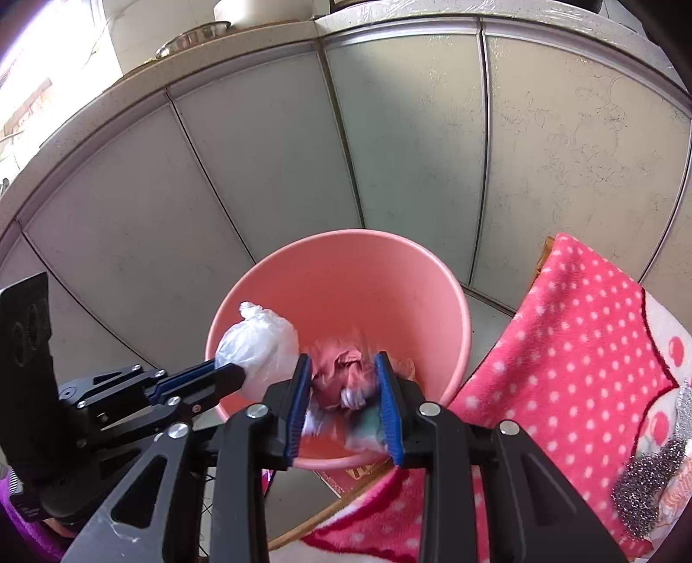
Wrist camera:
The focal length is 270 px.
Q: Camera distance of the spot at column 542, row 340? Roughly is fine.
A: Approximately 14 cm
Q: From where the camera stands, is the spot at column 347, row 159 or the spot at column 389, row 85 closer?
A: The spot at column 389, row 85
Q: For the spot at column 201, row 456 and the spot at column 531, row 299, which is farther from the camera?
A: The spot at column 531, row 299
Q: How far away does the spot at column 300, row 481 sit from the point where this was shot? Roughly is fine.
A: Approximately 51 cm
Q: The spot at column 297, row 302 is how far from the camera? Roughly is fine.
A: Approximately 31 cm
Q: How far is the spot at column 347, row 159 from the spot at column 542, row 340? Roughly is fine.
A: Approximately 66 cm
